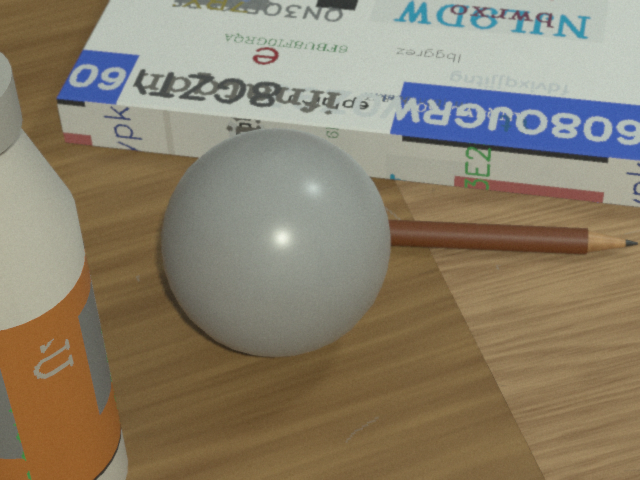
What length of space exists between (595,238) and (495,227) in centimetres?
3.1

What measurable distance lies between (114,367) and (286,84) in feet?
0.398

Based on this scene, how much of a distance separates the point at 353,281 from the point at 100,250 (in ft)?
0.354

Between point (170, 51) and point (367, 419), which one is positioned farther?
point (170, 51)

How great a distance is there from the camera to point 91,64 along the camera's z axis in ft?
1.689

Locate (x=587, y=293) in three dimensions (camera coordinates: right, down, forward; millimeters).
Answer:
(83, 17, 455)

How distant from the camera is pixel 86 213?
49.1cm

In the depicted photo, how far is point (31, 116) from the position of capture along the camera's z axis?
1.737ft

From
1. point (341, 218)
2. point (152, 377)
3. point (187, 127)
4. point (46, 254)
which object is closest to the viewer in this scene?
point (46, 254)

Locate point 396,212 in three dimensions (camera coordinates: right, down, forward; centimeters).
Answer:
(2.5, -0.9, 48.5)

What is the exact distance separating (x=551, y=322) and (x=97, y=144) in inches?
6.81

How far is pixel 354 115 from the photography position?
0.489 meters

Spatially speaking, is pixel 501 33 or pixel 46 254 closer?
pixel 46 254

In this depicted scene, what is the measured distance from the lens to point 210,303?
0.406 meters

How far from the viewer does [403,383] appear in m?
0.432

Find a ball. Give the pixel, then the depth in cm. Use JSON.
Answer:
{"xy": [275, 242], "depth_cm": 39.5}

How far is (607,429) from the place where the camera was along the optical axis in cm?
41.6

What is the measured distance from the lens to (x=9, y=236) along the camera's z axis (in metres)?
0.328
